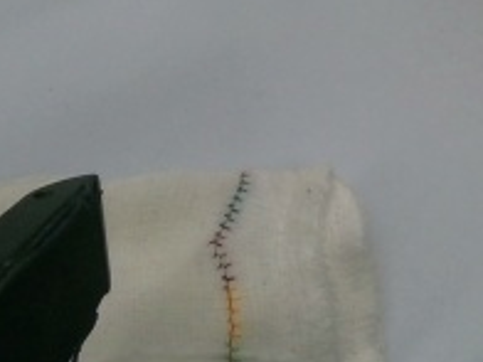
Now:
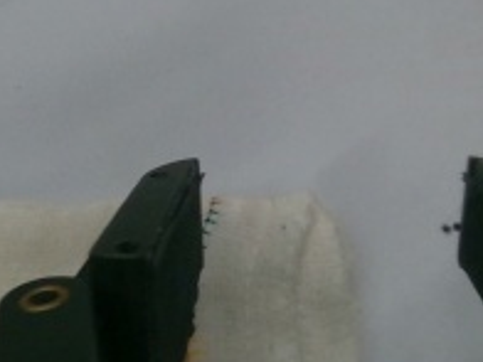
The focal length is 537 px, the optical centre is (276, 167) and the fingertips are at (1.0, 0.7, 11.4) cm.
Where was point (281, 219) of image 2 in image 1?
[306, 184]
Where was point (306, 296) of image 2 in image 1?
[331, 251]
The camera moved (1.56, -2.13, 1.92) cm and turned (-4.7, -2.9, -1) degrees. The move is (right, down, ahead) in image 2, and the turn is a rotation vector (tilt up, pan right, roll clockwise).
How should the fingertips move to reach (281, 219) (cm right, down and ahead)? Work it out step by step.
Match in image 1: (306, 184)
Lens distortion: small
With the camera's turn undone = (306, 184) rotated by (4.7, 2.9, 1) degrees = (333, 141)
Parallax in y = 141 - 219 = -78 px
Pixels from centre = 141 - 167 = -26 px
Depth = (focal length * move down - pixels from centre * move ahead) / parallax = (537 * (-2.13) - (-26) * 1.92) / (-78) = (-1143.81 - (-49.92)) / (-78) = -1093.89 / (-78) = 14.0 cm
Right of the camera = (x - centre x) * depth / focal length = (281 - 276) * 14.0 / 537 = 0.1 cm
Down from the camera = (y - centre y) * depth / focal length = (219 - 167) * 14.0 / 537 = 1.4 cm
Offset = (right, down, depth) - fingertips = (0.1, 1.4, 14.0) - (1.0, 0.7, 11.4) = (-0.9, 0.7, 2.6) cm
Is that point where the fingertips would close? no
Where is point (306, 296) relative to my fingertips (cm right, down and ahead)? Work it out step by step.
Match in image 1: (331, 251)
Lens distortion: small
With the camera's turn undone = (331, 251) rotated by (4.7, 2.9, 1) degrees = (357, 208)
Parallax in y = 208 - 296 = -88 px
Pixels from centre = 208 - 167 = 41 px
Depth = (focal length * move down - pixels from centre * move ahead) / parallax = (537 * (-2.13) - 41 * 1.92) / (-88) = (-1143.81 - 78.72) / (-88) = -1222.53 / (-88) = 13.9 cm
Right of the camera = (x - centre x) * depth / focal length = (306 - 276) * 13.9 / 537 = 0.8 cm
Down from the camera = (y - centre y) * depth / focal length = (296 - 167) * 13.9 / 537 = 3.3 cm
Offset = (right, down, depth) - fingertips = (0.8, 3.3, 13.9) - (1.0, 0.7, 11.4) = (-0.2, 2.6, 2.5) cm
Is that point where the fingertips would close? no
